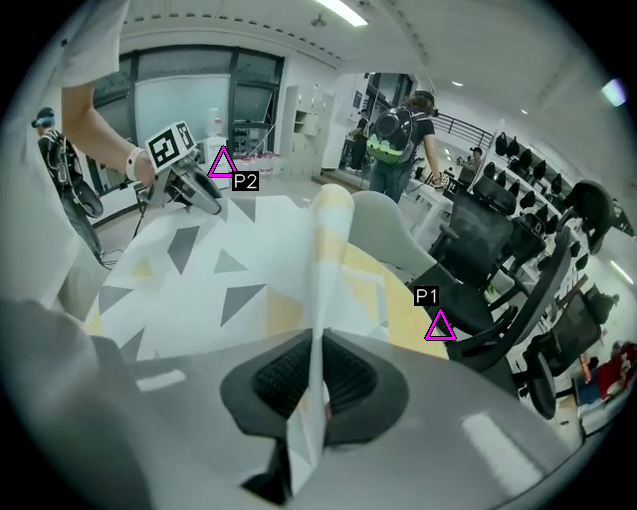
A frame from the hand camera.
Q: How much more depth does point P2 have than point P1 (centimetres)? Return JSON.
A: {"estimate_cm": 99.8}
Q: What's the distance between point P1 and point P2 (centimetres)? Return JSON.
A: {"estimate_cm": 321.3}
